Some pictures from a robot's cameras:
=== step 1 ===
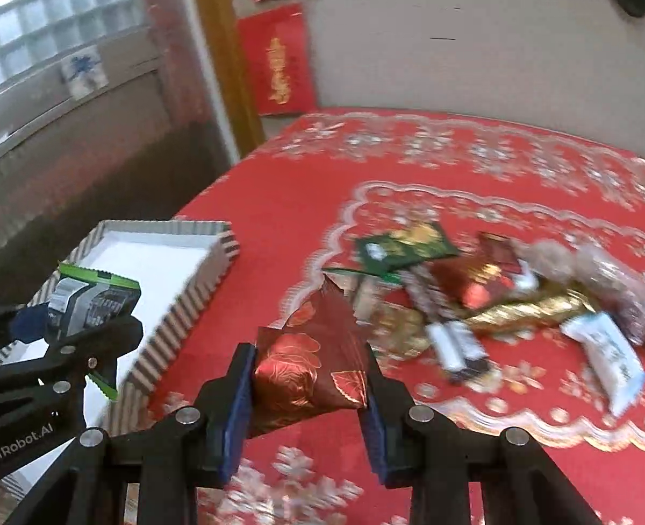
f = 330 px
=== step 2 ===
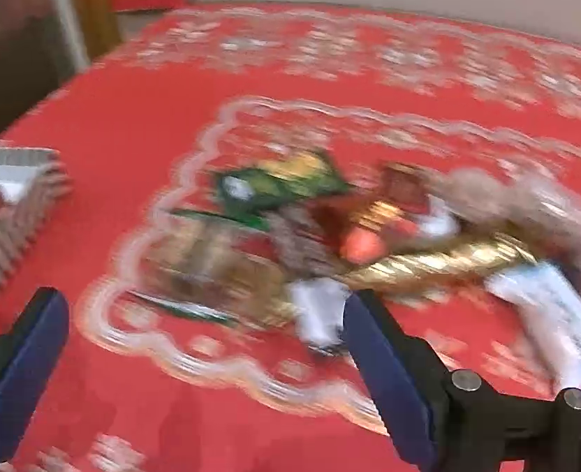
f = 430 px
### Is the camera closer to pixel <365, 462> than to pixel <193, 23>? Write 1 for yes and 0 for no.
1

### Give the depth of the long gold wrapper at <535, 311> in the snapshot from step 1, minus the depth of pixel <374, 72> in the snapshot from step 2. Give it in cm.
-23.0

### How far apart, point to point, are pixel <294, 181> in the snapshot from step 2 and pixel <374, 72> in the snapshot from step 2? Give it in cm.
21.6

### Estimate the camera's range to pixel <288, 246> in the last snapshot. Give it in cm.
24.5

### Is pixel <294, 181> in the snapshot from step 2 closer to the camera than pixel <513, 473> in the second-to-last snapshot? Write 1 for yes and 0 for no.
0

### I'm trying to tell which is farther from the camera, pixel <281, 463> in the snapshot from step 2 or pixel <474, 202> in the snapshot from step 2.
pixel <474, 202> in the snapshot from step 2

